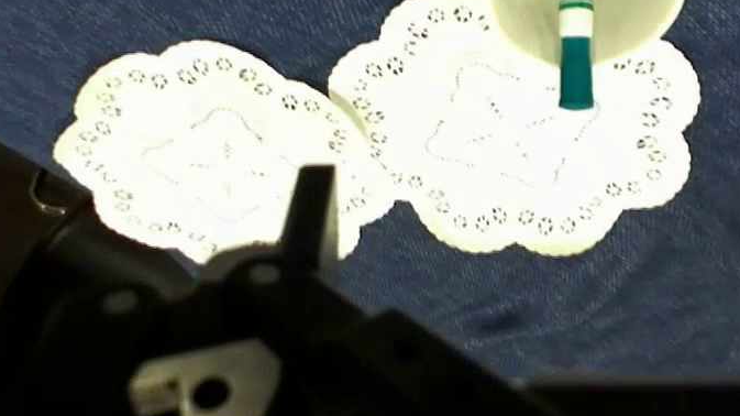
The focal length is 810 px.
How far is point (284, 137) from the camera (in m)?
0.56
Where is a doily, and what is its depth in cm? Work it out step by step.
Pixel: (518, 172)
Endpoints: (330, 80), (685, 180)
Apparent span = √((685 − 330)² + (180 − 80)²) = 369 px
Real span ≈ 25.9 cm
Distance from the camera = focal length × real span / apparent span = 810 × 25.9 / 369 = 56.9 cm
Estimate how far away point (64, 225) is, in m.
1.11
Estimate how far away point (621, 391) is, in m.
0.10
